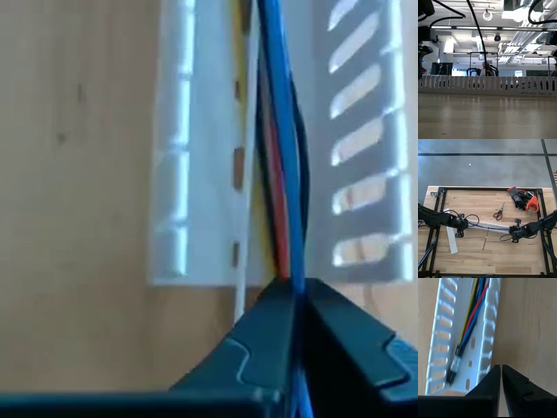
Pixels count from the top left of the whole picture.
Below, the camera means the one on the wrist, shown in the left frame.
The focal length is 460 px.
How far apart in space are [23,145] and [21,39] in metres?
0.030

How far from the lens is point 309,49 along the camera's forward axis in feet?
0.469

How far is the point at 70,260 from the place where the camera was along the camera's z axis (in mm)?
122

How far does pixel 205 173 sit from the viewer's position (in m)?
0.131

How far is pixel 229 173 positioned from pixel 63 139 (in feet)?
0.150

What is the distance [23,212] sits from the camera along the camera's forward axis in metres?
0.123

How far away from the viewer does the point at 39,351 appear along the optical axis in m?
0.117

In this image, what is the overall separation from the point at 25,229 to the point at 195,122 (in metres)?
0.054

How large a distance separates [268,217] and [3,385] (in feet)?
0.261

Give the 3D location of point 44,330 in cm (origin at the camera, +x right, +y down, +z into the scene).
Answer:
(-4.1, 3.0, 11.8)

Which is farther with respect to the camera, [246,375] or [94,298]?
[94,298]

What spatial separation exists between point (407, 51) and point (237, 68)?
0.063 meters

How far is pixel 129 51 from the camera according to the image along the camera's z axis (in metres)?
0.136

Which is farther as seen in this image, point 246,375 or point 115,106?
point 115,106

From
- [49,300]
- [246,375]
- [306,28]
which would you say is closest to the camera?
[246,375]

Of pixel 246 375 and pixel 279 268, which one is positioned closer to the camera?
pixel 246 375

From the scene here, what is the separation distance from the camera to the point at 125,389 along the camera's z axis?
4.63 inches

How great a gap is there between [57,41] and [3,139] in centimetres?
3.2

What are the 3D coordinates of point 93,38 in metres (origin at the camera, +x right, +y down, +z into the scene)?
(-0.033, -0.049, 0.135)

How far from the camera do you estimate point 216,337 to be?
0.124 metres

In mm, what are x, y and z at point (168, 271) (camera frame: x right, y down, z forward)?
(-10, 17, 123)

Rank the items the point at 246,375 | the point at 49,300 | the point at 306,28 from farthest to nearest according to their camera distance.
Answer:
the point at 306,28, the point at 49,300, the point at 246,375

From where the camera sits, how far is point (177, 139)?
13.2cm
